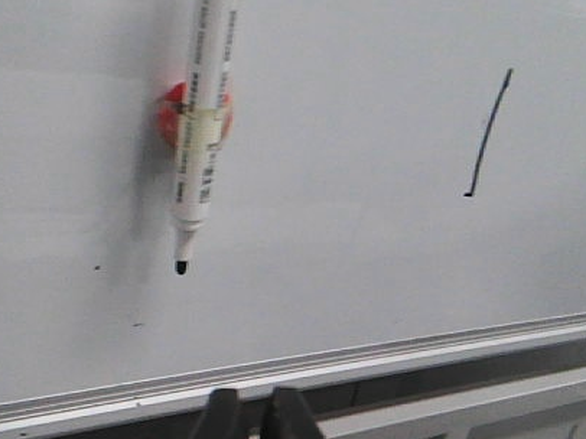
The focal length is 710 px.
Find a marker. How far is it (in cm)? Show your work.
Position in the image: (207, 28)
Opposite edges: (184, 94), (224, 99)
Size in pixels = √((224 - 184)² + (99 - 94)²) = 40 px
Physical size ≈ 1.4 cm
Depth = focal length · physical size / size in pixels = 710 · 1.4 / 40 = 24.8 cm
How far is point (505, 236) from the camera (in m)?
0.390
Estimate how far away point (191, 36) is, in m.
0.241
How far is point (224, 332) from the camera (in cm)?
32.8
